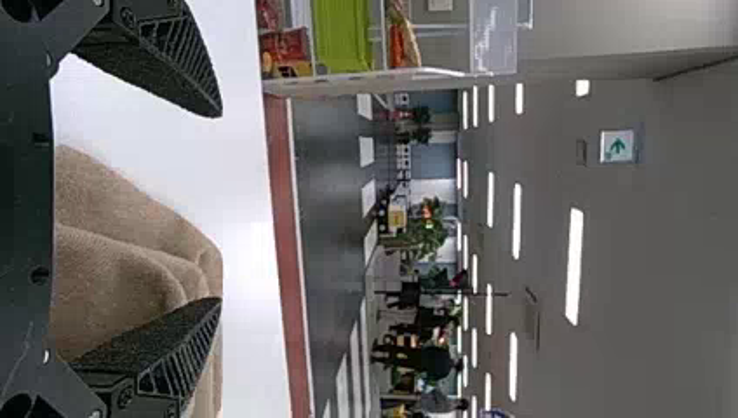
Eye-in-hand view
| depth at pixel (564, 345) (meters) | 4.42 |
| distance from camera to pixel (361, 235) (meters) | 6.44 |
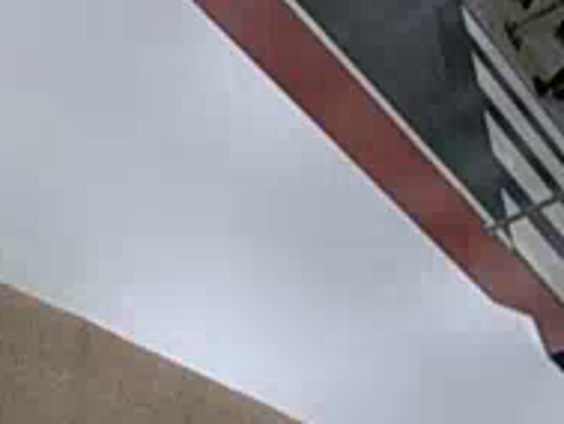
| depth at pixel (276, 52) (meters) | 2.82 |
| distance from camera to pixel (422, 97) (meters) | 4.08 |
